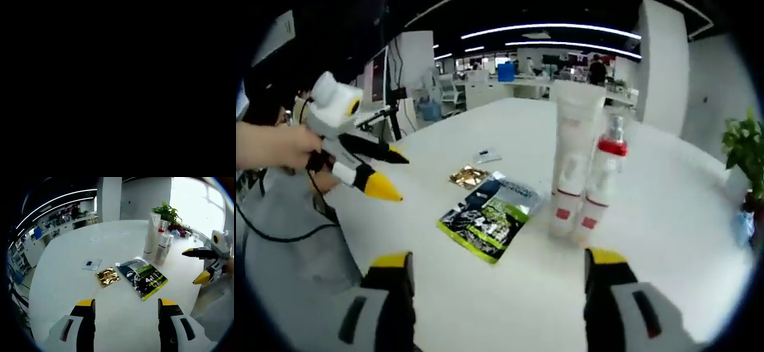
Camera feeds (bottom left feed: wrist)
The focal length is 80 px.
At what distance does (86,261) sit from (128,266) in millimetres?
174

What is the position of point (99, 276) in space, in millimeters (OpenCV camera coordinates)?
(-80, 31, 239)

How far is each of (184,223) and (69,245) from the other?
247.2 cm

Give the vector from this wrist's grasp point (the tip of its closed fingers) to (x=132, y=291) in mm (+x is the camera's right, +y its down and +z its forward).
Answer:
(25, 17, 81)

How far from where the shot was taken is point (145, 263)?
288mm

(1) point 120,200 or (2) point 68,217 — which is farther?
(2) point 68,217

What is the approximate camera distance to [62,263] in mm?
275

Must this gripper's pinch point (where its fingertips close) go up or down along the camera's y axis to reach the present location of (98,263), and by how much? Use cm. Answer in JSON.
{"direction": "up", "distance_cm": 6.1}

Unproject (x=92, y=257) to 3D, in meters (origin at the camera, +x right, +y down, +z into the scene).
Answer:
(-0.141, -0.042, 0.313)

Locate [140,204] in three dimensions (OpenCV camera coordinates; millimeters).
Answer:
(551, -2241, 2067)

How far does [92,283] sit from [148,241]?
0.778ft

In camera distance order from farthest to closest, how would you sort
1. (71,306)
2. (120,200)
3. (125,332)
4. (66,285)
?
(120,200), (66,285), (71,306), (125,332)

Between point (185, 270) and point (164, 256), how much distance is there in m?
0.137

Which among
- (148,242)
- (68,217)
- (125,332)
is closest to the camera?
(125,332)

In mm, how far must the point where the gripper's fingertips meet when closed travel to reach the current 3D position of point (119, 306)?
68

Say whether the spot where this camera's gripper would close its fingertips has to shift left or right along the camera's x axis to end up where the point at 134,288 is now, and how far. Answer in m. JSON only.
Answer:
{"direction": "right", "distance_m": 0.029}

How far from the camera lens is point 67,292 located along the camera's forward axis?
7.13 inches

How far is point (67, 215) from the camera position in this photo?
2.528 meters

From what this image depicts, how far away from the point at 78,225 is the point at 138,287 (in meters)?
3.364

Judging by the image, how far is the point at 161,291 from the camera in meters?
0.203

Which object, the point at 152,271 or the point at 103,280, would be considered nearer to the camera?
the point at 103,280

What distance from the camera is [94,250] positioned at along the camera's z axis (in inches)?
13.84

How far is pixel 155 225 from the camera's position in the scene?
216 millimetres

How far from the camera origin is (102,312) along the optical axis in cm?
15.6

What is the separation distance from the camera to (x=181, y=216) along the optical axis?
1350 millimetres

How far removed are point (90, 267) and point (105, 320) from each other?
19.2 centimetres

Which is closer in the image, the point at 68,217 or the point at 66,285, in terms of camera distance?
the point at 66,285
